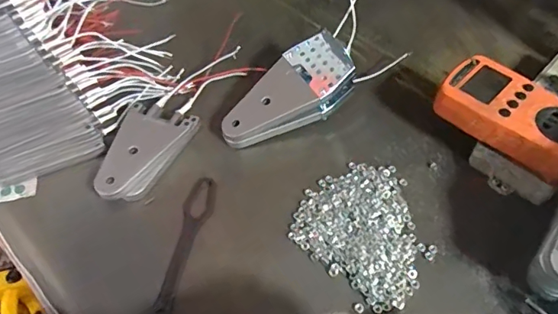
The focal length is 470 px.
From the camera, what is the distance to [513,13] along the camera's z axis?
24.27 inches

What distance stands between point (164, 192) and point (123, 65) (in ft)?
0.435

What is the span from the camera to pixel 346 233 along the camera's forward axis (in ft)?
1.300

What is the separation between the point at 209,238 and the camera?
0.411 metres

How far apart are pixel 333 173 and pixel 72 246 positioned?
0.248 m

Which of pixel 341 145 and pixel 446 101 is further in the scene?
pixel 341 145

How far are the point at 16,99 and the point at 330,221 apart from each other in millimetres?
282

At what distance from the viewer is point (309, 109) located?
0.447 m

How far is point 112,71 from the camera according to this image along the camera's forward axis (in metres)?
0.453

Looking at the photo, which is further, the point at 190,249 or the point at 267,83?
the point at 267,83

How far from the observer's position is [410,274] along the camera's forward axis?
1.248ft

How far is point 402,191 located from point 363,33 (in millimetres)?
200

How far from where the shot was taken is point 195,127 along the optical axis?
47.0cm

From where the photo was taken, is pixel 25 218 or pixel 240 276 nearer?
pixel 240 276

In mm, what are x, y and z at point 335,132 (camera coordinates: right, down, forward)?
(57, -25, 470)

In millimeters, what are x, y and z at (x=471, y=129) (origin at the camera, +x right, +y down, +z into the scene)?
(167, -24, 404)

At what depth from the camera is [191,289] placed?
384 mm

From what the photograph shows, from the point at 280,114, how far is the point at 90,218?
0.202 m

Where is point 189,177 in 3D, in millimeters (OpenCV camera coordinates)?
(-85, 20, 444)

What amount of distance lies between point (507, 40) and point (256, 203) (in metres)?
0.400

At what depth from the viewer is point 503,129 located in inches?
15.23
